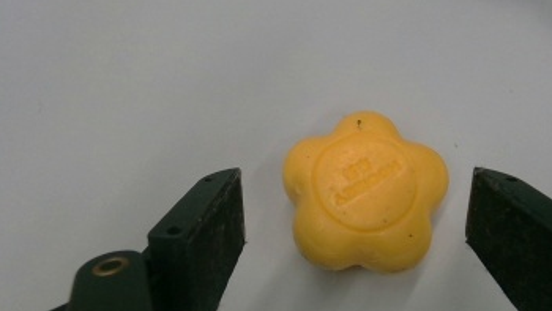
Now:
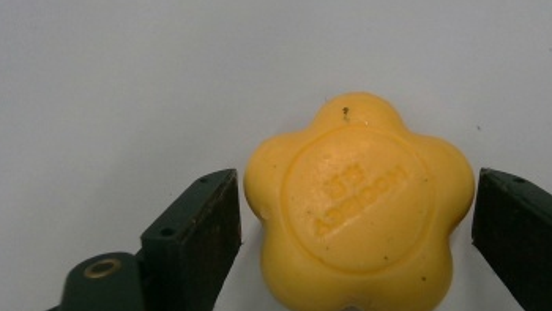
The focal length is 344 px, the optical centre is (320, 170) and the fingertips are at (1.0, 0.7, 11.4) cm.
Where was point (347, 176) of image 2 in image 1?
[359, 166]
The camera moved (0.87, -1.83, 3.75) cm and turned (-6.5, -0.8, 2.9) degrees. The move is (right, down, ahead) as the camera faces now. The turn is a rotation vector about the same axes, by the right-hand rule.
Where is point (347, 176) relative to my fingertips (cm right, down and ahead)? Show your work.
Same point in image 1: (359, 166)
Lens distortion: small
With the camera's turn undone = (359, 166) rotated by (6.5, 0.8, -2.9) degrees = (363, 125)
Disparity in y = 125 - 176 = -51 px
Pixels from centre = 125 - 170 = -45 px
Depth = (focal length × move down - pixels from centre × move ahead) / disparity = (344 × (-1.83) - (-45) × 3.75) / (-51) = (-629.52 - (-168.75)) / (-51) = -460.77 / (-51) = 9.0 cm
Right of the camera = (x - centre x) × depth / focal length = (347 - 320) × 9.0 / 344 = 0.7 cm
Down from the camera = (y - centre y) × depth / focal length = (176 - 170) × 9.0 / 344 = 0.2 cm
Offset = (right, down, depth) - fingertips = (0.7, 0.2, 9.0) - (1.0, 0.7, 11.4) = (-0.3, -0.5, -2.4) cm
Is that point where the fingertips would close? maybe
